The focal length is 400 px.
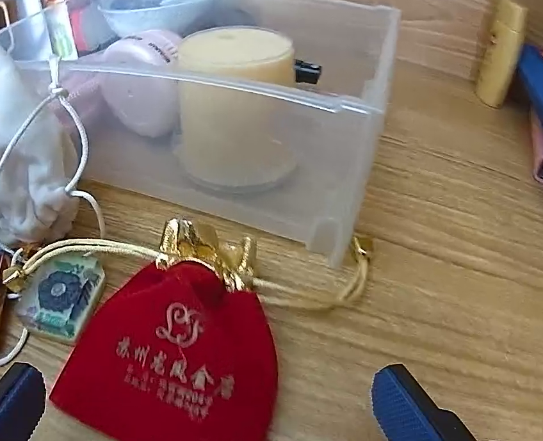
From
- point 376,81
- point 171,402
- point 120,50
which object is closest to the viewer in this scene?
point 171,402

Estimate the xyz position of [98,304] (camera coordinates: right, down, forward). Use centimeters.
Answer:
(-6.9, 3.4, 14.5)

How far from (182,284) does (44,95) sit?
0.104 meters

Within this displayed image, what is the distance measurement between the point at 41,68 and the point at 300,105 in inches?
4.46

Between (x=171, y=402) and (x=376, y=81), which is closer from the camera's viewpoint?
(x=171, y=402)

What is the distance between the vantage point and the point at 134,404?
11.3 centimetres

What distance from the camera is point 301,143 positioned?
0.136m

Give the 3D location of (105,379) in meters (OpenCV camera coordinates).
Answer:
(-0.055, 0.054, 0.118)

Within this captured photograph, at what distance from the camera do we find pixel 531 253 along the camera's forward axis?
0.189 metres

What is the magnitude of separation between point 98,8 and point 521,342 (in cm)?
37.9

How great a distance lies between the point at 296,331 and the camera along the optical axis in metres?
0.147

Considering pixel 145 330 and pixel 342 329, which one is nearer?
pixel 145 330

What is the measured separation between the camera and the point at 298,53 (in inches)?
10.50

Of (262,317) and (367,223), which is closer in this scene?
(262,317)

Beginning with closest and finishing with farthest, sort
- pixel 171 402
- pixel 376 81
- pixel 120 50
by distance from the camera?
pixel 171 402 < pixel 376 81 < pixel 120 50

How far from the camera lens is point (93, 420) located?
11.1cm

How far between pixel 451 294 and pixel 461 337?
0.022m

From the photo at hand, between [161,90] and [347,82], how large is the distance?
17.1cm

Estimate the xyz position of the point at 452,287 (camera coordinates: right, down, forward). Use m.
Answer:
(0.085, 0.029, 0.168)

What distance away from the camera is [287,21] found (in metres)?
0.252

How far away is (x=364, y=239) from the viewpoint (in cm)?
17.9

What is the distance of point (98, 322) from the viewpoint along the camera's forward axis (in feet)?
0.427

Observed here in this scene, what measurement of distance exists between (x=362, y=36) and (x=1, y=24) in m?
0.315
